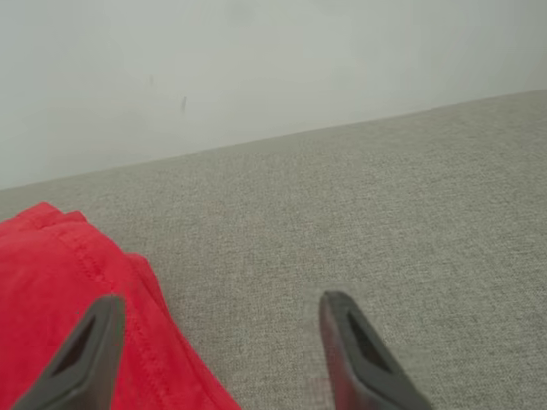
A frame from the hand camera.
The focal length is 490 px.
Find the real distance, not the image one, between the point at (57, 385) and the point at (270, 31). Tell me briefly. -> approx 19.3 inches
Please identify which of the point at (508, 131) and the point at (270, 31) is nearest the camera. Tell me briefly. -> the point at (508, 131)
Depth estimate for the point at (465, 311), please. Tell me briefly. -> About 8.2 inches.
